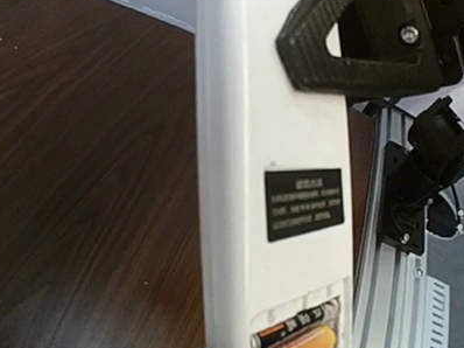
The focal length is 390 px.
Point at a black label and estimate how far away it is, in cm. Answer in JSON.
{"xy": [306, 197], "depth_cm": 9.9}
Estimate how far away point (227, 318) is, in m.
0.084
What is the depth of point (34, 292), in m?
0.296
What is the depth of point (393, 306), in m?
0.391
